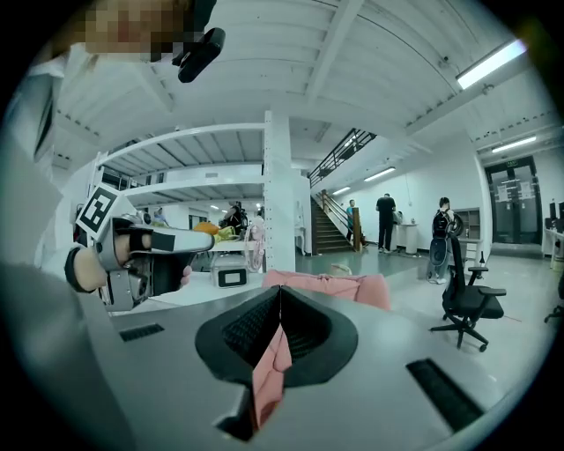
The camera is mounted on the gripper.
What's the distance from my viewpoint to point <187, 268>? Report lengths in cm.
16.8 cm.
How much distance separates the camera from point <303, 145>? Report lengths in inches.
168.1 in.
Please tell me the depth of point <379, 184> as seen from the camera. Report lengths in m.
3.607 m.
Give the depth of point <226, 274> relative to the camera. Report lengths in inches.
39.2 in.
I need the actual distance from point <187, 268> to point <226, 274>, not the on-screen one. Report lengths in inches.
37.4 in.
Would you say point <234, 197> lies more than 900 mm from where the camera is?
Yes.
